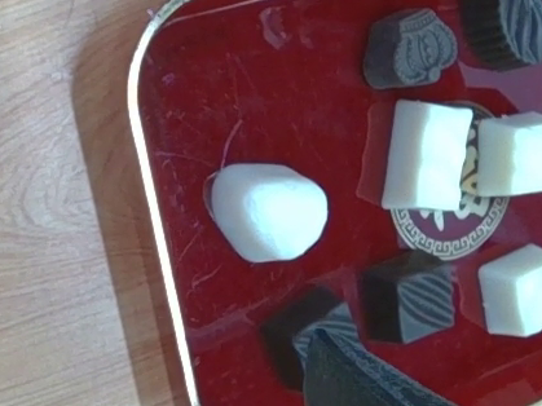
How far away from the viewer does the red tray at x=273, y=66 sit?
~265 millimeters.
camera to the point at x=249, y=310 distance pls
~271 millimeters.
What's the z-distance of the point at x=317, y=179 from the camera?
~279 millimeters.
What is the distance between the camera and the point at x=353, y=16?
~279 millimeters.
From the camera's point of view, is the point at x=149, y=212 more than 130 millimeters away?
Yep.
